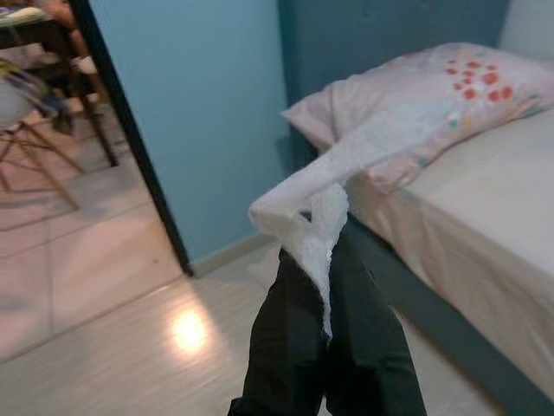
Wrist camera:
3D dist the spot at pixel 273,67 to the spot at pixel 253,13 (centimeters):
14.2
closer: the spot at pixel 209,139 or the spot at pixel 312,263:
spot at pixel 312,263
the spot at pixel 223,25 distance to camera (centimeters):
83.0
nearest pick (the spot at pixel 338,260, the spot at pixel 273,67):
spot at pixel 338,260
